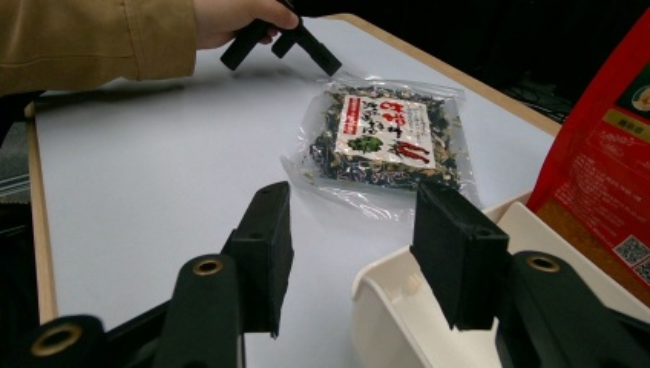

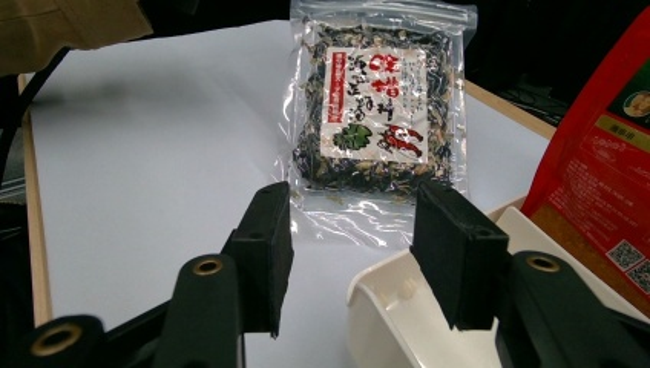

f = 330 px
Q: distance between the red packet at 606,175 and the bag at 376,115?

about 16.9 cm

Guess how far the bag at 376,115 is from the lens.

about 30.0 cm

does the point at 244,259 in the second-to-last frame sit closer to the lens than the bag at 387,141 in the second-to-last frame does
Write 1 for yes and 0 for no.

1

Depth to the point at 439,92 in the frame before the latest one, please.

about 43.3 cm

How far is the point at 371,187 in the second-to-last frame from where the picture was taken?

about 30.5 cm

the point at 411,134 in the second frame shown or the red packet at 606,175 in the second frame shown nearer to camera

the red packet at 606,175 in the second frame shown

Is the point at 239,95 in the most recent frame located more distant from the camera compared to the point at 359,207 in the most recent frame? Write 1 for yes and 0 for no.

1

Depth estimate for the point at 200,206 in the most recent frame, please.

about 29.4 cm

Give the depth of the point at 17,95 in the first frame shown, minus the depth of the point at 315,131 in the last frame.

4.9 cm

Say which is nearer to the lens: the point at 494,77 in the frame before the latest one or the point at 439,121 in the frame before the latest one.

the point at 439,121 in the frame before the latest one

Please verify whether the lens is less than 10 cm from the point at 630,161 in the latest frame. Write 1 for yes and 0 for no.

0

